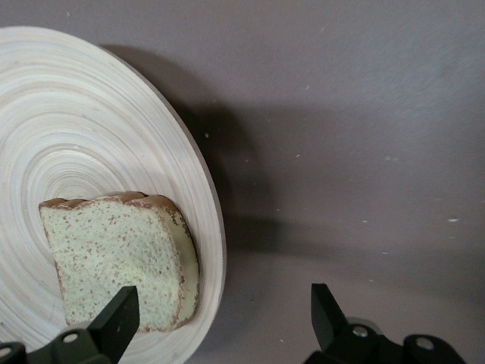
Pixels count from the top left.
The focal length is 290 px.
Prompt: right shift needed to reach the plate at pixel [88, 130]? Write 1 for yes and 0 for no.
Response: 0

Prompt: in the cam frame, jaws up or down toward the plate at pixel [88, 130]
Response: Up

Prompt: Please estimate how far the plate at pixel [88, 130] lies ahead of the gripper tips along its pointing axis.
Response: Approximately 0.079 meters

